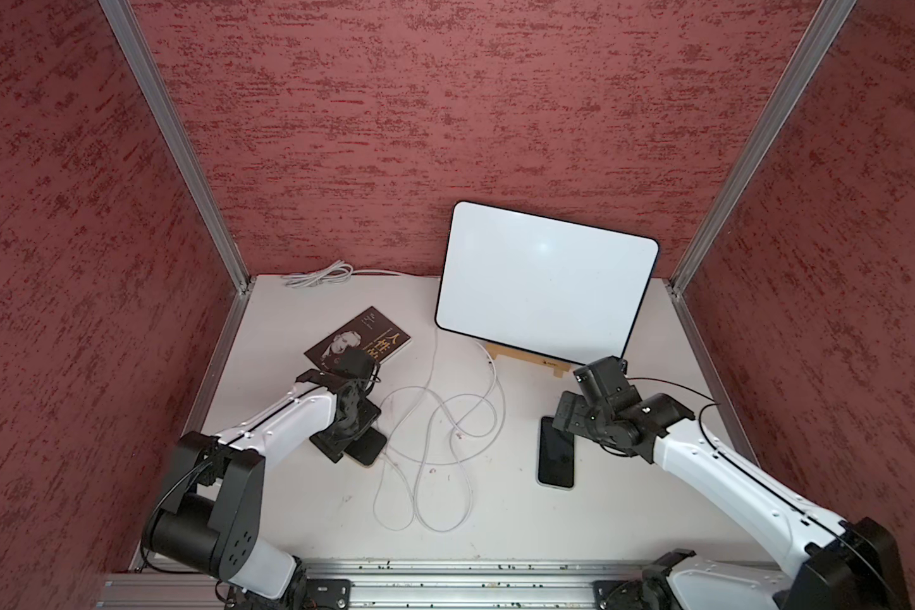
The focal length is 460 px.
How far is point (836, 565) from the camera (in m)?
0.40
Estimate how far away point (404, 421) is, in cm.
95.4
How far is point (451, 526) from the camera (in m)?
0.83
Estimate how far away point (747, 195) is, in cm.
101.4
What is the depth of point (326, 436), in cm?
80.7
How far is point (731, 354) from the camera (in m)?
1.06
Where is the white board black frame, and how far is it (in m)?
(566, 289), 0.917 m
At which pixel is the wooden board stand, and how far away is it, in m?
(560, 368), 1.017 m
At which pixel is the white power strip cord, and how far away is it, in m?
(339, 268), 1.211 m
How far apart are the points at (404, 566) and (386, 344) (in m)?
0.47
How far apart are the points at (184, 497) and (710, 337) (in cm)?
116.2
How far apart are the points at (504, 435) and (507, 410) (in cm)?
6.1
